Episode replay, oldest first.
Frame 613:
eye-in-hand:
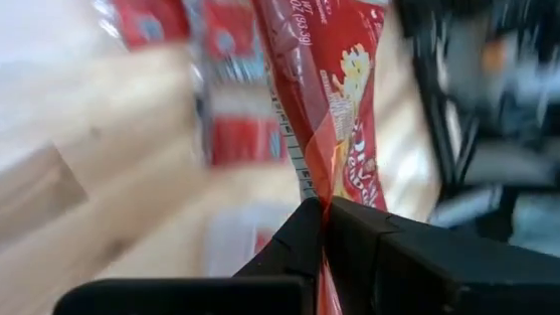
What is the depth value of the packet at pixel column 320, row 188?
about 4.1 inches

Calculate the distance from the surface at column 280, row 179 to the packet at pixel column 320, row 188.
about 9.8 inches

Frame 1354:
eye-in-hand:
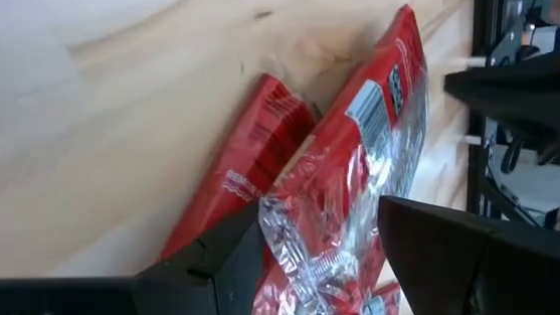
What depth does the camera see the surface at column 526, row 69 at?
about 7.7 inches

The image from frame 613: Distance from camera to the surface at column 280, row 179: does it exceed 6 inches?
yes

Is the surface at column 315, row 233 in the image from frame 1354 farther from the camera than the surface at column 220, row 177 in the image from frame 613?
no

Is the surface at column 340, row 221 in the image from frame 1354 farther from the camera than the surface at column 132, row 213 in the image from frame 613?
no

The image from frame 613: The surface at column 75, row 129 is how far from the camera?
about 8.2 inches

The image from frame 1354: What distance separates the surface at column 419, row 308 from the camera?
about 3.0 inches

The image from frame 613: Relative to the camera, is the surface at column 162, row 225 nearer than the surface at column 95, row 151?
no

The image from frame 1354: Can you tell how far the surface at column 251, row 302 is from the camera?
about 3.4 inches

